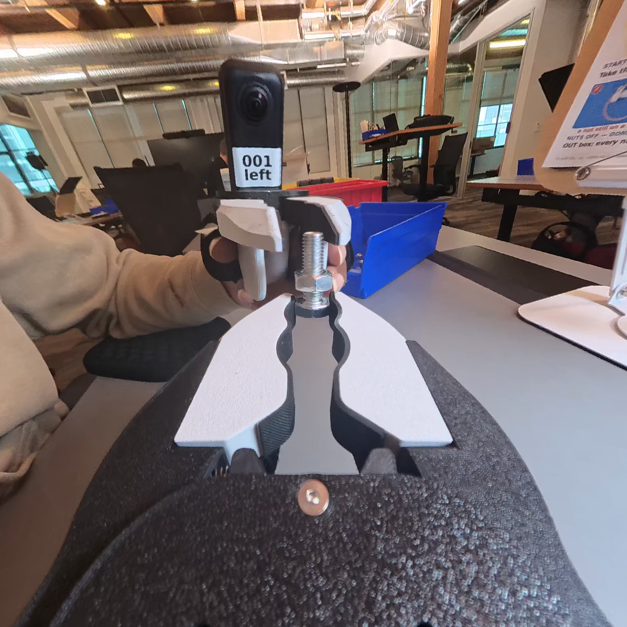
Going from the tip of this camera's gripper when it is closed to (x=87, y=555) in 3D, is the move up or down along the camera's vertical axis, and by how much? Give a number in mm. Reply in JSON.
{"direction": "down", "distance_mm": 50}

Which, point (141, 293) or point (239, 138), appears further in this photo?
point (141, 293)

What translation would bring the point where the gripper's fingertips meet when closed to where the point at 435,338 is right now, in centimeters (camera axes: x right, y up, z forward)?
(14.7, -3.8, 17.0)

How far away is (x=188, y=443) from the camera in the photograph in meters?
0.063

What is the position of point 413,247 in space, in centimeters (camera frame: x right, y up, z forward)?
(18.3, 12.1, 48.0)

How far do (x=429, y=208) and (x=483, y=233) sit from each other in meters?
3.295

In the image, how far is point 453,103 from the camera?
4978 mm

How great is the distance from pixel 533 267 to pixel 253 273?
1.692ft

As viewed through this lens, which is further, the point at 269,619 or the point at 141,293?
the point at 141,293

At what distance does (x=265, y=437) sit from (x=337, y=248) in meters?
0.123

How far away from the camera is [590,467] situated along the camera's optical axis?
0.176 m

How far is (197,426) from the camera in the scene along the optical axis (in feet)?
0.218

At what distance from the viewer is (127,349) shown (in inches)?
13.05

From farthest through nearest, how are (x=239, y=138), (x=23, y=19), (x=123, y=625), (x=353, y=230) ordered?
1. (x=23, y=19)
2. (x=353, y=230)
3. (x=239, y=138)
4. (x=123, y=625)

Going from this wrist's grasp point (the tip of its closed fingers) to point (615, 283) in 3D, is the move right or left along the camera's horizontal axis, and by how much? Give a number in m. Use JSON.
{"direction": "right", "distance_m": 0.359}

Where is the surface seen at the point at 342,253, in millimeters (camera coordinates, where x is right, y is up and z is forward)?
(19, 39, 171)

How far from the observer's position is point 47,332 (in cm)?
32.4

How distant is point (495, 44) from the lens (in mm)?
4189

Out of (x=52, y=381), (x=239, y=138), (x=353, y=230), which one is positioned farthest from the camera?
(x=353, y=230)

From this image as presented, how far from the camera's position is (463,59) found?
4.676 m

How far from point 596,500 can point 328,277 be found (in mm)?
215

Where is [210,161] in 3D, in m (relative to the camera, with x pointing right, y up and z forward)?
(-1.943, 2.867, 4.961)

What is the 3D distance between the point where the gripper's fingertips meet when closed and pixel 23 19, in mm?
6158

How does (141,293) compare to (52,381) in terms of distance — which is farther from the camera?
(141,293)

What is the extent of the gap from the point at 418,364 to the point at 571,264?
0.559 meters

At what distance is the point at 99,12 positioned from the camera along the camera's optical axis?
11.485 ft

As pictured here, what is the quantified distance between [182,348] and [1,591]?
207 mm
